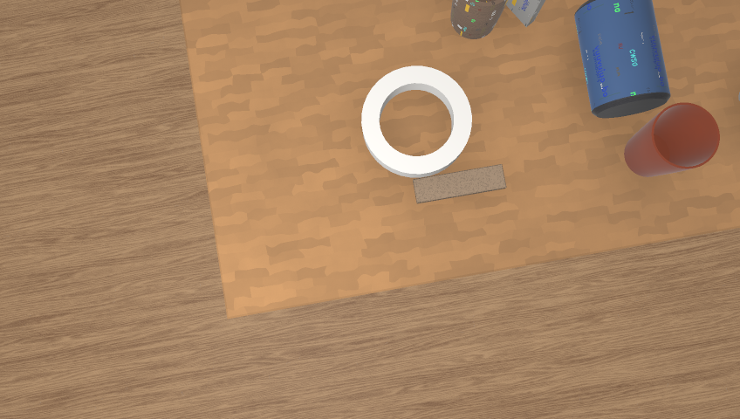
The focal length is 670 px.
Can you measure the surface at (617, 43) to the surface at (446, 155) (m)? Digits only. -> 0.193
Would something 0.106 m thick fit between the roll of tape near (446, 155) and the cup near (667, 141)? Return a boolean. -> true
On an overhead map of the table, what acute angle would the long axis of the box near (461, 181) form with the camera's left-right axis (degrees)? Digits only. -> 10
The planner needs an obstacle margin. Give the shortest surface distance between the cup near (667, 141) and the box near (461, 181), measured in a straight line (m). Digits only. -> 0.126
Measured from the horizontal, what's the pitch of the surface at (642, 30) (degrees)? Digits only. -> 16
